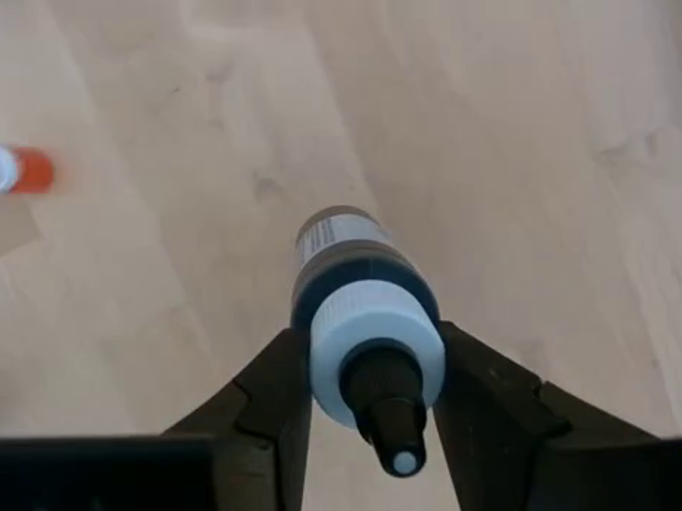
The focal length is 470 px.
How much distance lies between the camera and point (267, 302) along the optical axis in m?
0.217

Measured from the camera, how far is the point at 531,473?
63mm

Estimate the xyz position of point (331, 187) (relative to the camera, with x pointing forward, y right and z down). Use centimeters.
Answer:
(21.2, -0.4, -3.1)

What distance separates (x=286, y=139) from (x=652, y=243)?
0.590 ft

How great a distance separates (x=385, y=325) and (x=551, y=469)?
3.7cm

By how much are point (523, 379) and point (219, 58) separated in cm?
18.4

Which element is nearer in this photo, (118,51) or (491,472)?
(491,472)

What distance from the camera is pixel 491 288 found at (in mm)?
224

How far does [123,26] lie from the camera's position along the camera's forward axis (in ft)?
0.647

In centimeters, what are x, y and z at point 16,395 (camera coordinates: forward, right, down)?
(21.3, -15.3, 6.6)

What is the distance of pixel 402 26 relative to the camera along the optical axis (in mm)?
206

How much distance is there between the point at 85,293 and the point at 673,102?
285mm

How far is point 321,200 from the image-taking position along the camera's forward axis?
0.699ft

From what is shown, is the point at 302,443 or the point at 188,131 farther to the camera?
the point at 188,131

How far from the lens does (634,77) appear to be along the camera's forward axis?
21.6cm

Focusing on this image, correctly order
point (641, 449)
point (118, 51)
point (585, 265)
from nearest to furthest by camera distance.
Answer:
point (641, 449), point (118, 51), point (585, 265)

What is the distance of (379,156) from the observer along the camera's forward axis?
212mm

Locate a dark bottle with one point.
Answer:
(360, 293)
